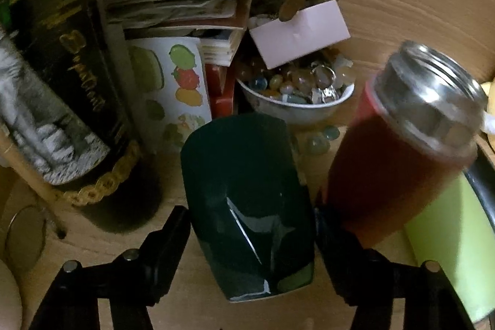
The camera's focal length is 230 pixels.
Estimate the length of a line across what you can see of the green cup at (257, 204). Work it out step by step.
Actual size: about 5.8 cm
Endpoints: (191, 219), (308, 193)
Size in the image = sqrt((308 - 191)^2 + (219 - 193)^2) = 120 px
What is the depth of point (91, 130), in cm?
8.3
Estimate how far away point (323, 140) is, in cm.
20.3
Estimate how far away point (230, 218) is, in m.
0.09
